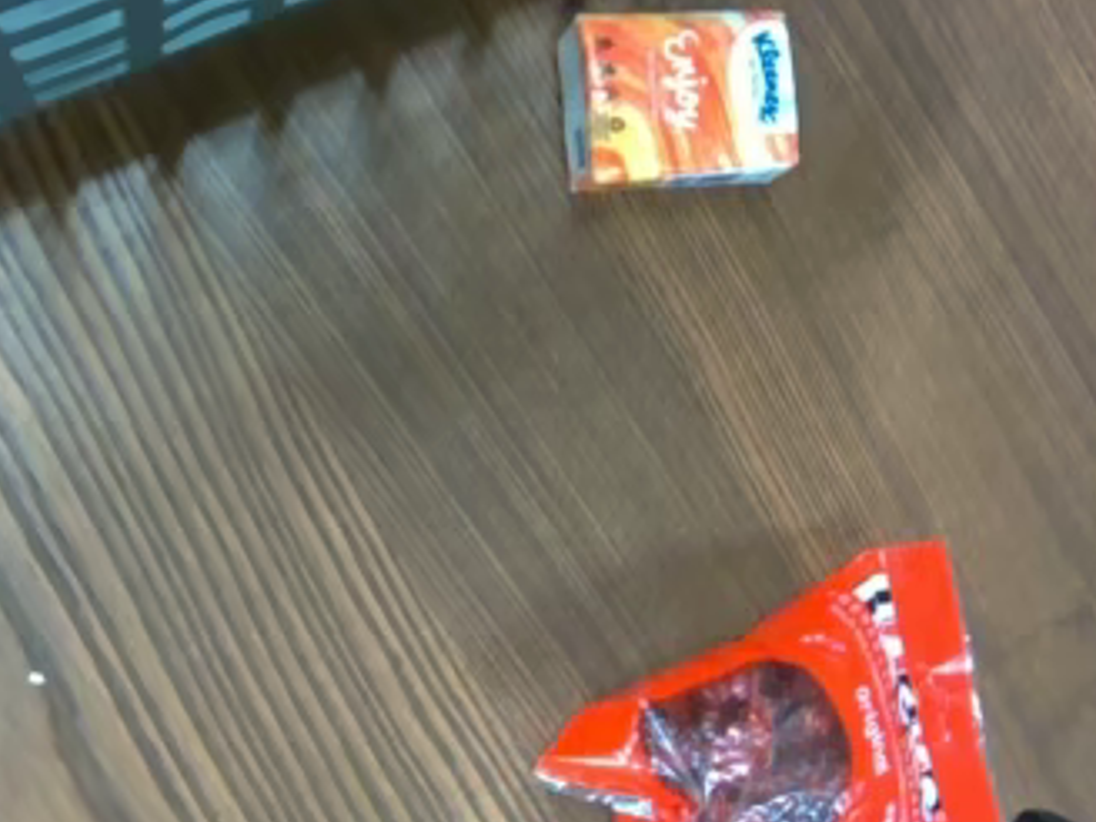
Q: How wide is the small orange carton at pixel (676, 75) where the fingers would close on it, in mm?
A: 54 millimetres
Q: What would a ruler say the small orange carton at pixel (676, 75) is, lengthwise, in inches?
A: 3.0 inches
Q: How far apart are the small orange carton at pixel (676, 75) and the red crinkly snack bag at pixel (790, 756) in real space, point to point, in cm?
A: 22.0 centimetres
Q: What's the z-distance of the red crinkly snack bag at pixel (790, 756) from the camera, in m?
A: 0.342 metres
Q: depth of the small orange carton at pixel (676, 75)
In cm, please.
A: 34.7 centimetres
